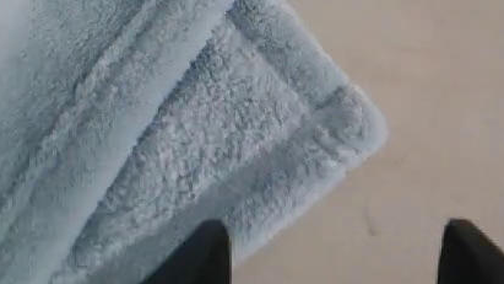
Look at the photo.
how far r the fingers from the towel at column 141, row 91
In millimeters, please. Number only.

114

